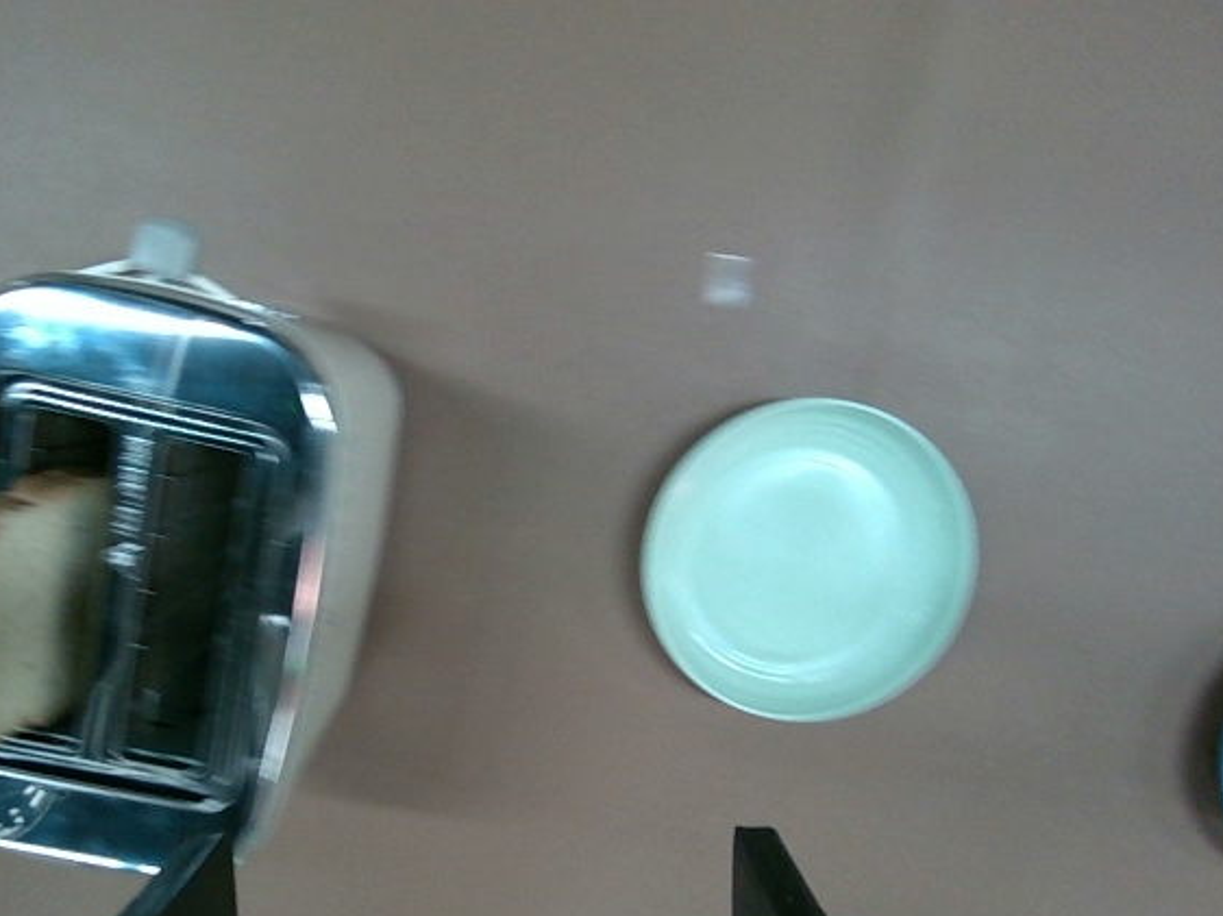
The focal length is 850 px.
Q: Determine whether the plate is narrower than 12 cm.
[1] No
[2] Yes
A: [1] No
